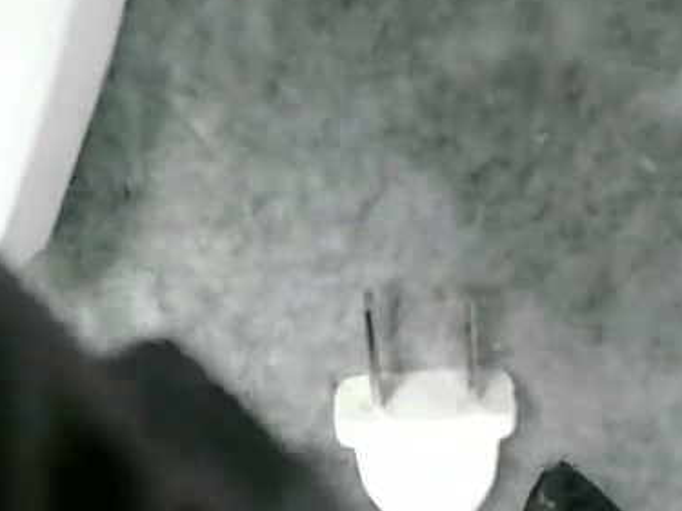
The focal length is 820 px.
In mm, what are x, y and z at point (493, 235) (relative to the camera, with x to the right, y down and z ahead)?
(21, -3, 118)

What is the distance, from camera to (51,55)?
10.4cm

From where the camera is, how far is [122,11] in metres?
0.11

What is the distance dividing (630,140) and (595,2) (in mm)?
18

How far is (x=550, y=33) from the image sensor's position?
10.6 cm

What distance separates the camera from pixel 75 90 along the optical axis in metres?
0.11

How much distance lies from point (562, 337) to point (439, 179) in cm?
3.1

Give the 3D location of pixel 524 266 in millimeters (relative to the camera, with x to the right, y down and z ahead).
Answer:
(26, 2, 120)

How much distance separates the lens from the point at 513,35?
0.349 ft

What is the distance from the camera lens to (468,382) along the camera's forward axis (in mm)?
124

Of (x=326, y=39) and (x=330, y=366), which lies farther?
(x=330, y=366)

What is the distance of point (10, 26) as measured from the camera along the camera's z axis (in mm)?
104

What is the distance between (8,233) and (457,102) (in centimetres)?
6.4

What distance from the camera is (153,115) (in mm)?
113

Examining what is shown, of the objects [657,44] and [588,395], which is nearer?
[657,44]

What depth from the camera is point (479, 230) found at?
11.8cm

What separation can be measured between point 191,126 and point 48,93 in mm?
19

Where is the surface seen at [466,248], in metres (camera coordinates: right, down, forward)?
(0.018, -0.001, 0.119)

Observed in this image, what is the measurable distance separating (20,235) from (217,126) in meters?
0.03
